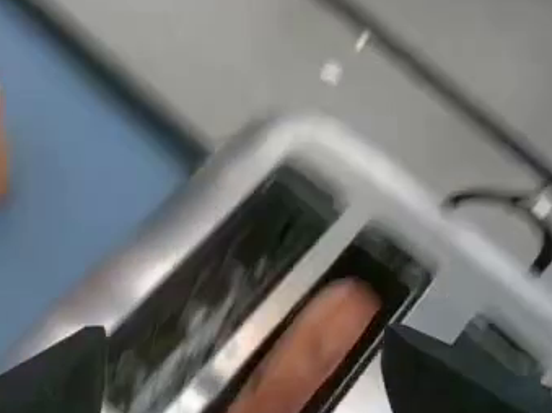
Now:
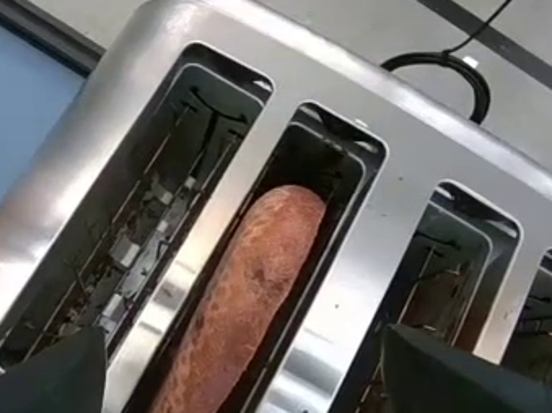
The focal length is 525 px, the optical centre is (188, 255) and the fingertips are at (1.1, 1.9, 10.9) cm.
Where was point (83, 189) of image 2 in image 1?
[172, 263]
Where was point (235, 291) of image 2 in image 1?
[289, 362]
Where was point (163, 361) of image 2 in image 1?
[216, 412]
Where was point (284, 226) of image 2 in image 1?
[341, 317]
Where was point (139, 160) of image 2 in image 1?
[222, 248]
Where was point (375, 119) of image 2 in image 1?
[429, 251]
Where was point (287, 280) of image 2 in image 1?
[334, 360]
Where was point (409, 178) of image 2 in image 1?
[450, 301]
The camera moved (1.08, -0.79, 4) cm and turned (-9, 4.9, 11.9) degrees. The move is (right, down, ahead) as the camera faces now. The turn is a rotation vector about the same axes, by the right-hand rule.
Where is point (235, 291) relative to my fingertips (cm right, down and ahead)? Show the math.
In image 1: (289, 362)
Lens distortion: small
With the camera's turn undone = (289, 362) rotated by (9, -4.9, -11.9) degrees = (253, 260)
Disparity in y = 260 − 291 = -31 px
Pixels from centre = 260 − 255 = 5 px
Depth = (focal length × move down − pixels from centre × move ahead) ÷ disparity = (525 × (-0.79) − 5 × 4) ÷ (-31) = (-414.75 − 20) ÷ (-31) = -434.75 ÷ (-31) = 14.0 cm
Right of the camera = (x − centre x) × depth ÷ focal length = (235 − 188) × 14.0 ÷ 525 = 1.3 cm
Down from the camera = (y − centre y) × depth ÷ focal length = (291 − 255) × 14.0 ÷ 525 = 1.0 cm
Offset = (right, down, depth) − fingertips = (1.3, 1.0, 14.0) − (1.1, 1.9, 10.9) = (0.2, -0.9, 3.1) cm
Would closing now pinch that exact spot? no
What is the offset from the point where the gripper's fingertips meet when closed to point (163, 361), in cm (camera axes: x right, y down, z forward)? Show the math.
In image 1: (216, 412)
Lens distortion: small
With the camera's turn undone = (216, 412) rotated by (9, -4.9, -11.9) degrees = (193, 322)
Disparity in y = 322 − 361 = -39 px
Pixels from centre = 322 − 255 = 67 px
Depth = (focal length × move down − pixels from centre × move ahead) ÷ disparity = (525 × (-0.79) − 67 × 4) ÷ (-39) = (-414.75 − 268) ÷ (-39) = -682.75 ÷ (-39) = 17.5 cm
Right of the camera = (x − centre x) × depth ÷ focal length = (163 − 188) × 17.5 ÷ 525 = -0.8 cm
Down from the camera = (y − centre y) × depth ÷ focal length = (361 − 255) × 17.5 ÷ 525 = 3.5 cm
Offset = (right, down, depth) − fingertips = (-0.8, 3.5, 17.5) − (1.1, 1.9, 10.9) = (-1.9, 1.6, 6.6) cm
Would closing now pinch that exact spot? no
